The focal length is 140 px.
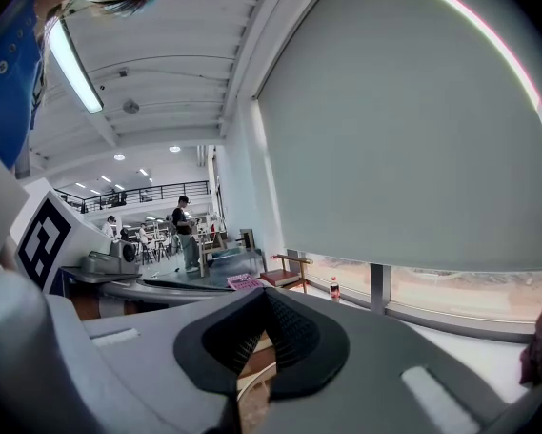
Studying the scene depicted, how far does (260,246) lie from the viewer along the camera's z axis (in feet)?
5.002

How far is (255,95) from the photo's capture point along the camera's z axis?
1483 millimetres

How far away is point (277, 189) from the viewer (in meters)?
1.426

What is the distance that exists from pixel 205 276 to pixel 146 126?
2972 mm

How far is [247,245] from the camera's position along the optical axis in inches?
65.27

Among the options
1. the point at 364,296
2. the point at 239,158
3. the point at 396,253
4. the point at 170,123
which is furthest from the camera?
the point at 170,123

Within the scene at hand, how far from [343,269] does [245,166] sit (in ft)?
4.765

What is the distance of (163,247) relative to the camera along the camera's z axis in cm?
371.5

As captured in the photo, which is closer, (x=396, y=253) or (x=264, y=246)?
(x=396, y=253)

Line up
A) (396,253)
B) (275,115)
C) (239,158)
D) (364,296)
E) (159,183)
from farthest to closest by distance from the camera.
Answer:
(159,183) > (239,158) > (275,115) > (364,296) > (396,253)

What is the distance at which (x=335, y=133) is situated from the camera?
72.6cm

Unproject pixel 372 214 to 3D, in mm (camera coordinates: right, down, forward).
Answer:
(498, -13, 628)

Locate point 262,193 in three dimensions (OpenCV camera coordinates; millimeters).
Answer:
(-89, -247, 1486)

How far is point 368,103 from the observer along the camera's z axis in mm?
513

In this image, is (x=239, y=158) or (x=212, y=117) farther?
(x=212, y=117)

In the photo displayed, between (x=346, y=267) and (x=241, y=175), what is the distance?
1538 mm

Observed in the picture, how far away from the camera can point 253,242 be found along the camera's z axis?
1.676 m

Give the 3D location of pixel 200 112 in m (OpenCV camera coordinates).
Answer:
(-1.210, -1.825, 2.022)

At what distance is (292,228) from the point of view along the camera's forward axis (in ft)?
4.215

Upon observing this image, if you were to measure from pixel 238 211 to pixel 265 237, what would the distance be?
877 millimetres

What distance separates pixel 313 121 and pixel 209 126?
2.515 metres

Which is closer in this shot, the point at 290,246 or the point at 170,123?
the point at 290,246

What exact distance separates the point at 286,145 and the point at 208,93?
1705 mm
